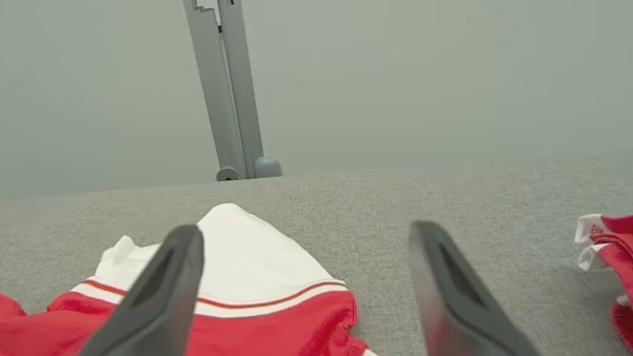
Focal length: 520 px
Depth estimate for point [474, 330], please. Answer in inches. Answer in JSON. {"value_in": 3.2}
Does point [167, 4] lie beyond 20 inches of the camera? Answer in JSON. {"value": true}
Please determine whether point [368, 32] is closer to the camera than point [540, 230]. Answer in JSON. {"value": false}
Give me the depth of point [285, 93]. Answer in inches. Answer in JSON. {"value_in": 29.1}
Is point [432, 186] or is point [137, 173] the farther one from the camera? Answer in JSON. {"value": "point [137, 173]"}
